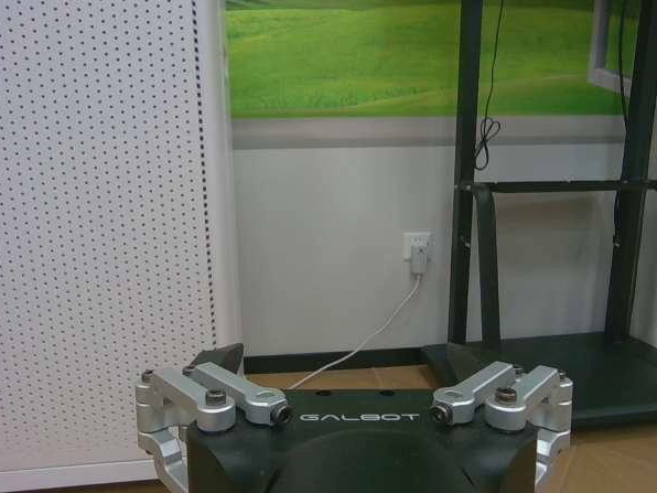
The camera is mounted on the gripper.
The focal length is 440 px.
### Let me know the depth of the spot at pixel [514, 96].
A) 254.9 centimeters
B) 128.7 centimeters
B)

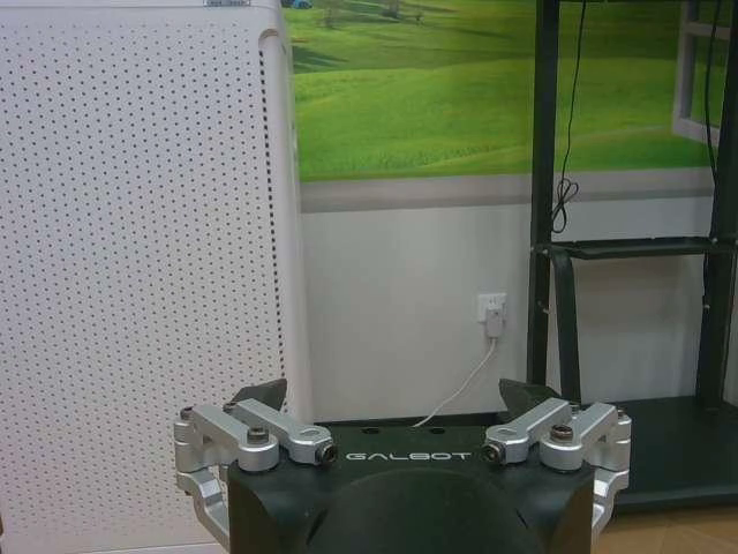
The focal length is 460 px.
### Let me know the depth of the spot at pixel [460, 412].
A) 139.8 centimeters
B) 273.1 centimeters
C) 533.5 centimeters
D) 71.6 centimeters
A)

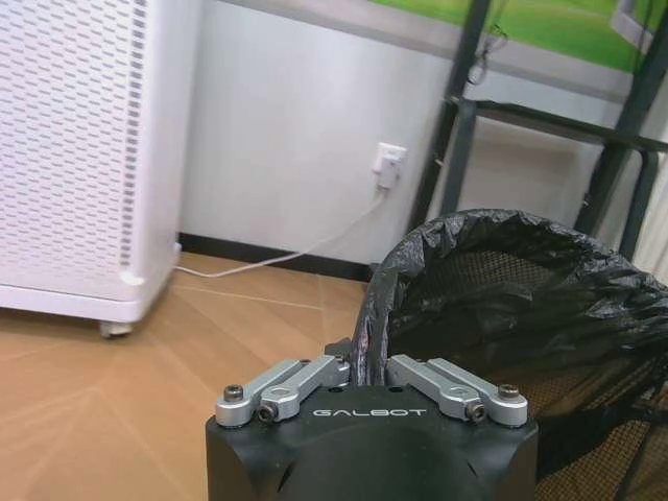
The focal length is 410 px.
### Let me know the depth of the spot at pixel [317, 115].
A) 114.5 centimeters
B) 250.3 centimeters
A)

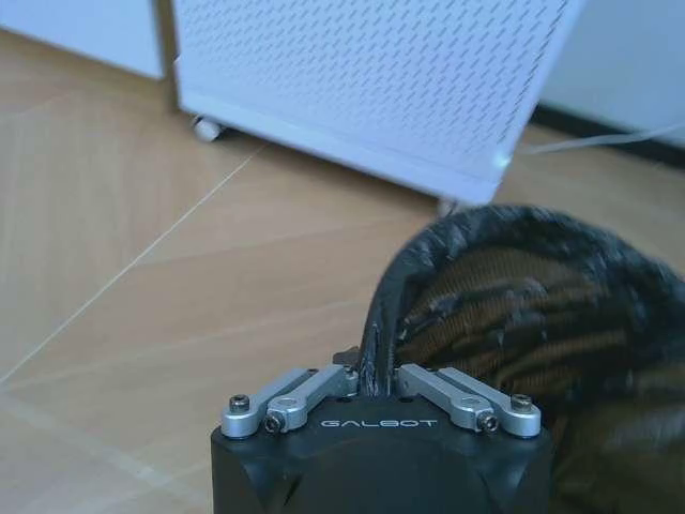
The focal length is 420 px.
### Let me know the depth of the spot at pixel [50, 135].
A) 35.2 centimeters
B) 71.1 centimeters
B)

